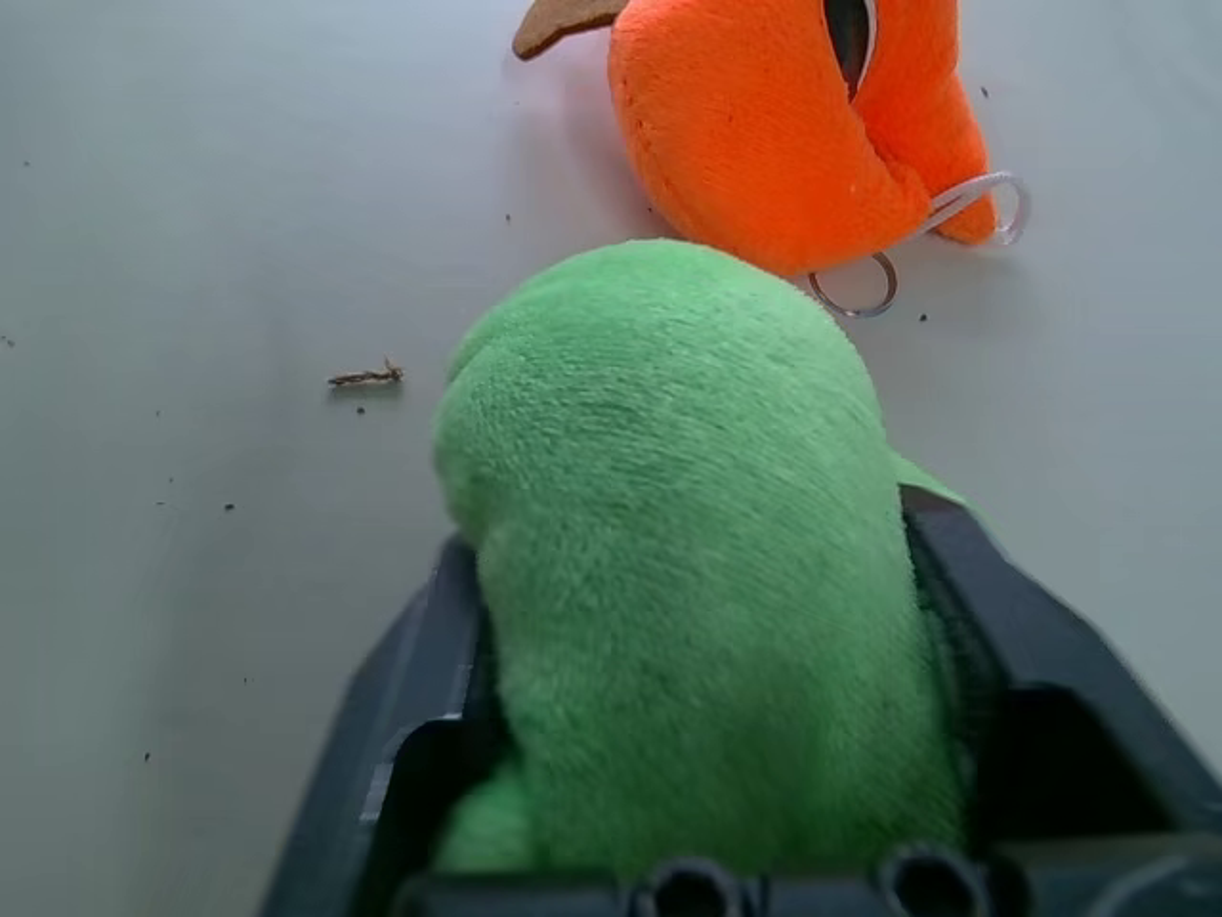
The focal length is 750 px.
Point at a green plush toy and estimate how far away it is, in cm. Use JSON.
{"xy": [695, 575], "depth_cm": 6.5}
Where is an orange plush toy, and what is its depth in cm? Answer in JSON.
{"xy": [795, 115], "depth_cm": 14.4}
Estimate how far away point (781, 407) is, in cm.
7.3
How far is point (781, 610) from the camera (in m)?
0.066
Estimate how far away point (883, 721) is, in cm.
6.6
